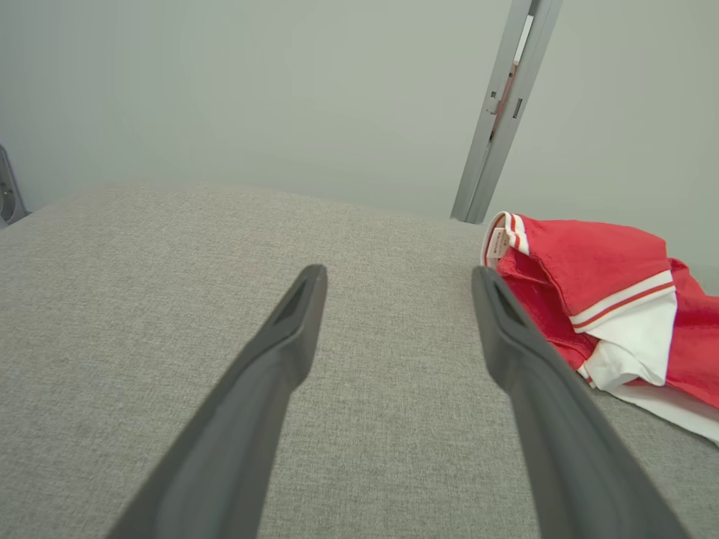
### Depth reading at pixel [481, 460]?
Looks like 0.202m.

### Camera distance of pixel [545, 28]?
Maybe 0.571m.

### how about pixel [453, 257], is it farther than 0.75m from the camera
no

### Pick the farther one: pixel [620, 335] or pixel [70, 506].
Pixel [620, 335] is further away.

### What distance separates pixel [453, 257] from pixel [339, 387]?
I'd say 0.200m.

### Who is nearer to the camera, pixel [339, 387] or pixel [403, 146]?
The nearer one is pixel [339, 387].

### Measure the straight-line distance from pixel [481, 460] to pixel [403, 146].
Around 0.615m.

